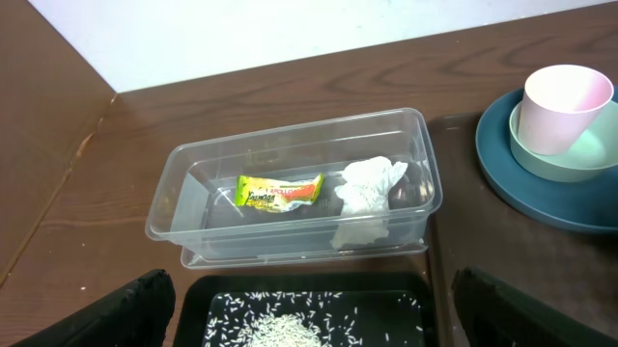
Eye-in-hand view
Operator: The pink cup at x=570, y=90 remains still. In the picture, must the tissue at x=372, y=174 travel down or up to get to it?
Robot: up
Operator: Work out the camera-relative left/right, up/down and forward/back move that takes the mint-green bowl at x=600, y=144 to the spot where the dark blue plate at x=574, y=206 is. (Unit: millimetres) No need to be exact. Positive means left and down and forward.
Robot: (+48, +71, -20)
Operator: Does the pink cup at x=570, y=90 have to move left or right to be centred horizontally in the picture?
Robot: left
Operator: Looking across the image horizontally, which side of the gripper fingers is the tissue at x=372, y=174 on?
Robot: right
